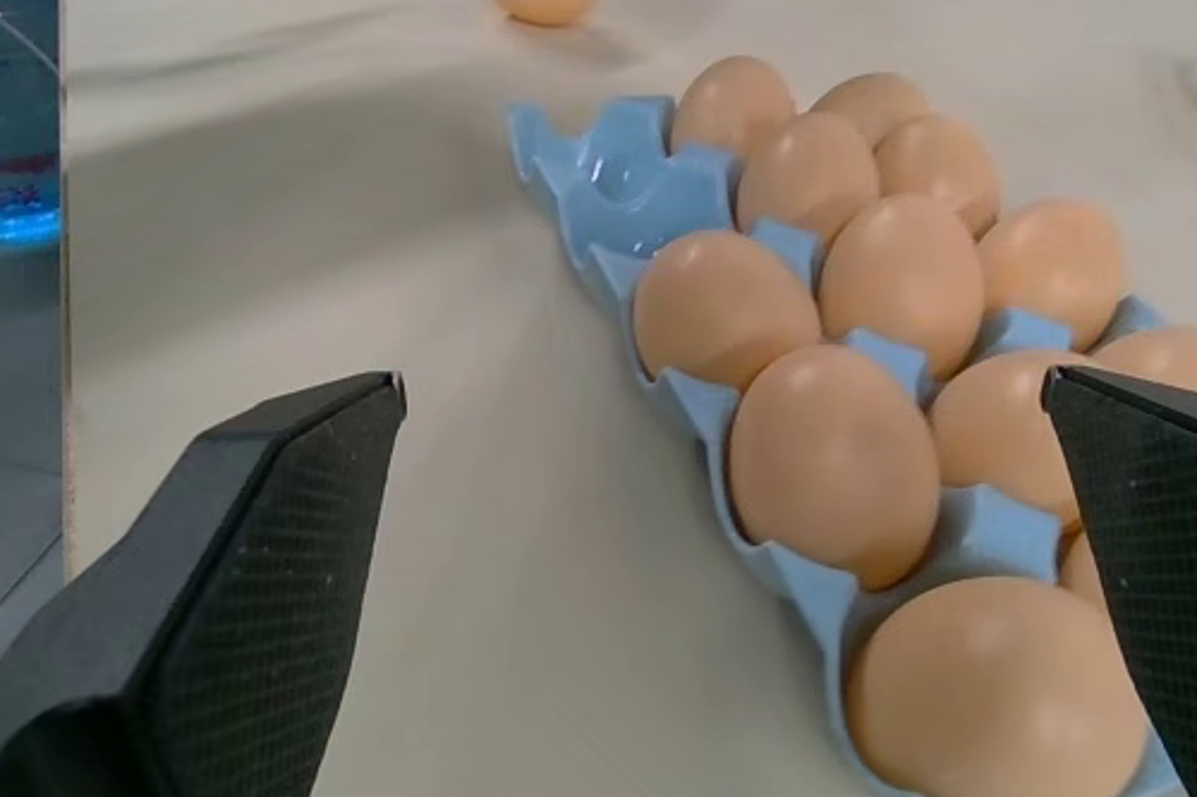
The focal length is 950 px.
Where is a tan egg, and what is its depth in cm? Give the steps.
Position in the image: (829, 458)
Edges: (736, 419), (940, 502)
Size in pixels = √((940 - 736)² + (502 - 419)²) = 220 px
True size ≈ 4.5 cm
Distance = focal length × true size / size in pixels = 950 × 4.5 / 220 = 19.4 cm
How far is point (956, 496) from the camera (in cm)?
19.9
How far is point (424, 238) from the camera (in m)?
0.28
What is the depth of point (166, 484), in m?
0.07
